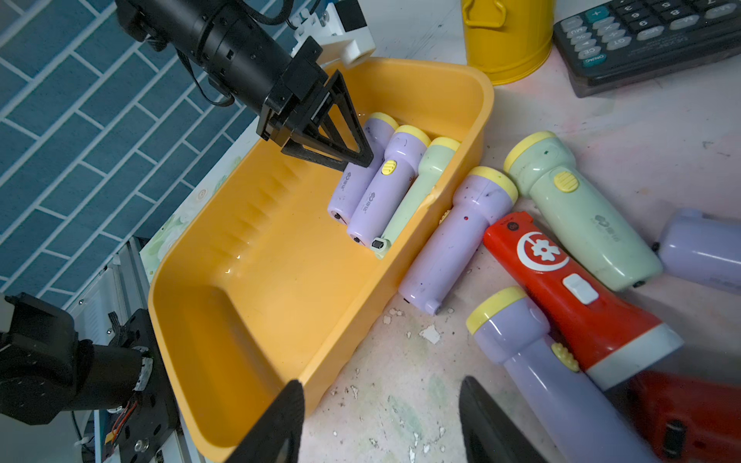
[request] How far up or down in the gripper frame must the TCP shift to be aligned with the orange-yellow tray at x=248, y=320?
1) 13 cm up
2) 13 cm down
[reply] 2
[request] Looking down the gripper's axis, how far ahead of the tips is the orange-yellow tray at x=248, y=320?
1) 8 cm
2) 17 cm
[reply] 2
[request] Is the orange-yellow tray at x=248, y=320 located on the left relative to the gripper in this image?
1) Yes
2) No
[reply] 1
